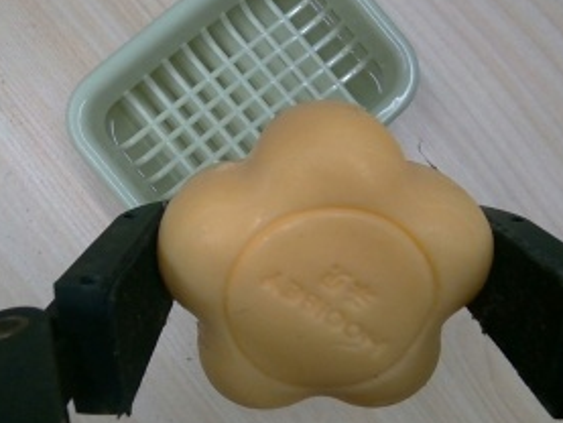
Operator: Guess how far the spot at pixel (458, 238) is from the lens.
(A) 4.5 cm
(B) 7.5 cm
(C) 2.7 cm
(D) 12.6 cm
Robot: (B)
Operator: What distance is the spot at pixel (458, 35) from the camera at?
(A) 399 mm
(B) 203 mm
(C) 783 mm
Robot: (B)
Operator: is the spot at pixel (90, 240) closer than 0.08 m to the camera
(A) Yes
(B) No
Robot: (B)
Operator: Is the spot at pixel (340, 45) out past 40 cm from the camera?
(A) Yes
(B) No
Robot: (B)
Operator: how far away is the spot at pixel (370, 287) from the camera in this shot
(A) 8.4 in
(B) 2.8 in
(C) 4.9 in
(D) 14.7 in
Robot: (B)
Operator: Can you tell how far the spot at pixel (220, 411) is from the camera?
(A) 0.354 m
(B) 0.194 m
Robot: (B)
